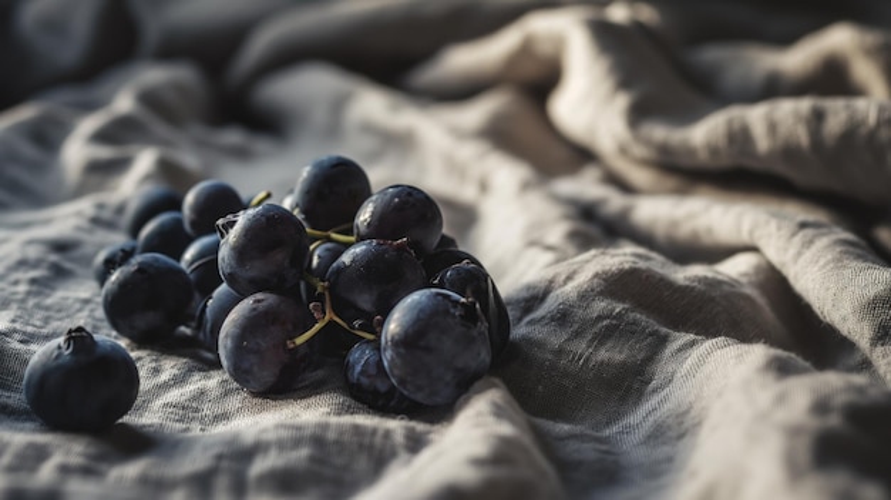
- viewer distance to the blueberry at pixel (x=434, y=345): 0.185 m
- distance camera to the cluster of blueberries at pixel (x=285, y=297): 0.202 m
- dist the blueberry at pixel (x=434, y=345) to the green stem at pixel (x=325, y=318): 0.023 m
